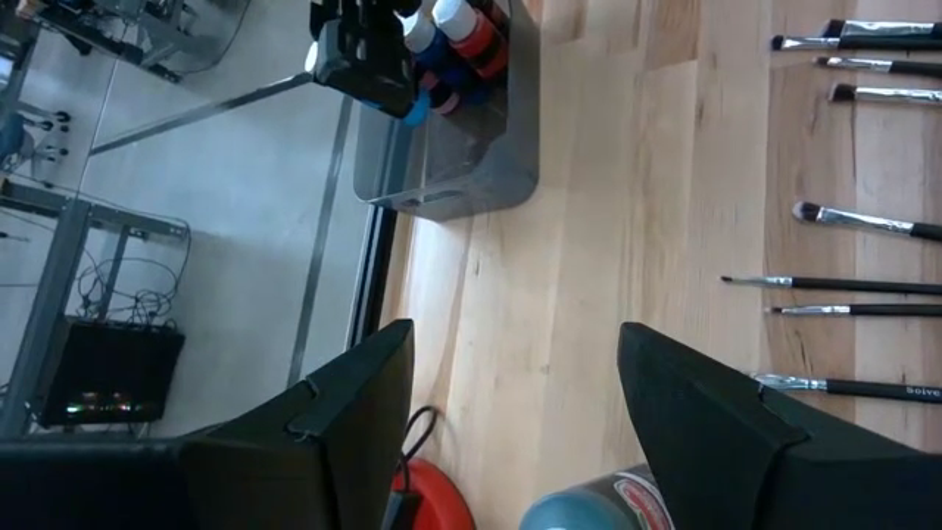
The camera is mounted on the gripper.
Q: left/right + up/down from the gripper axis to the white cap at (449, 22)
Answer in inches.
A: 1.2 inches left; 4.2 inches up
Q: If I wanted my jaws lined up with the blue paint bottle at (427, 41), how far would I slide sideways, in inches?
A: 1.9 inches left
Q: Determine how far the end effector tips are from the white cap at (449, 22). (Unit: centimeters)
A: 31.3 centimeters
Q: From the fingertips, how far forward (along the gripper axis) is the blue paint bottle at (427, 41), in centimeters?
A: 32.0 centimeters
